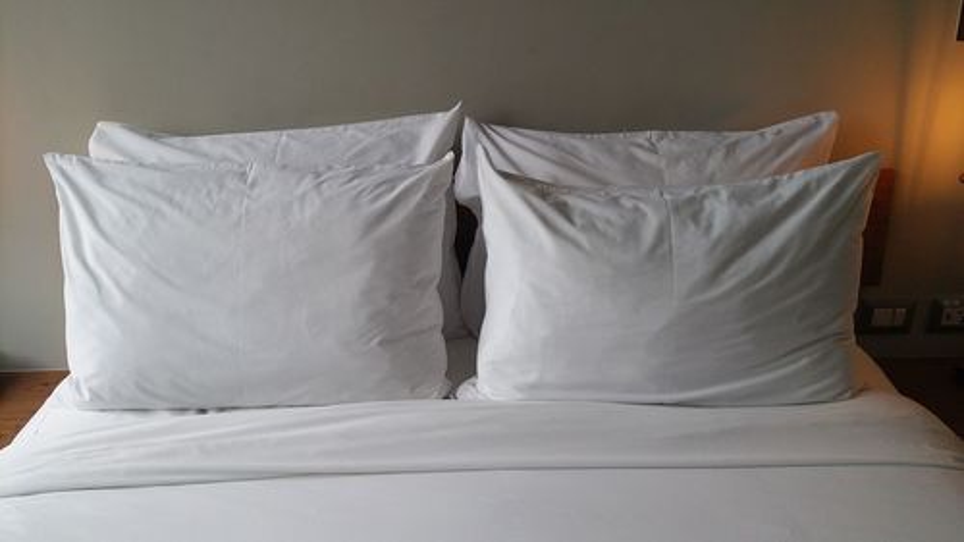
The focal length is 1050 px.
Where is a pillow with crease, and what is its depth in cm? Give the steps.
Position in the image: (671, 290)
Edge pixels: (490, 301), (856, 274)
Apparent size = √((856 - 490)² + (301 - 274)²) = 367 px
True size ≈ 65.0 cm
Distance from the camera = focal length · true size / apparent size = 1050 · 65.0 / 367 = 186.0 cm
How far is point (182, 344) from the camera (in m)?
1.861
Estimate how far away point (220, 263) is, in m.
1.863
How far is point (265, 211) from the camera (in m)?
1.885
